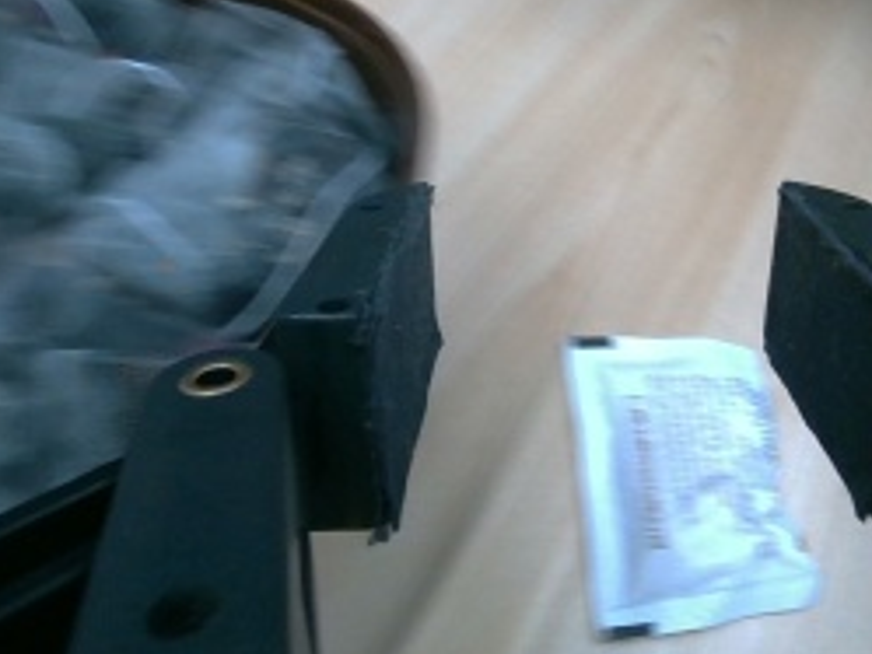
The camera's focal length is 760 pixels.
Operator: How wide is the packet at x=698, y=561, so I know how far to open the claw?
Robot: 1.9 in or so.
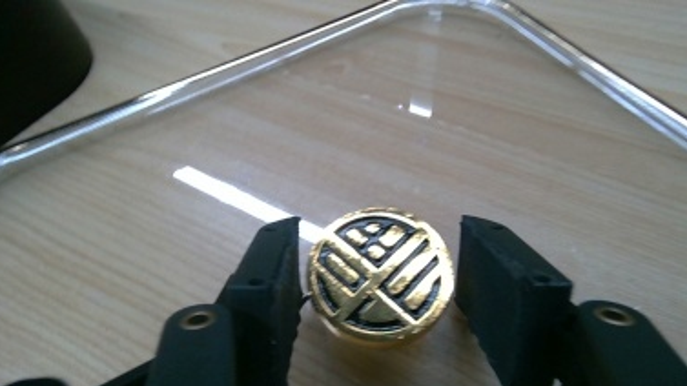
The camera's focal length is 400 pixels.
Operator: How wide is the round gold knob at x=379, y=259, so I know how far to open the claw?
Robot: 1.1 in or so.
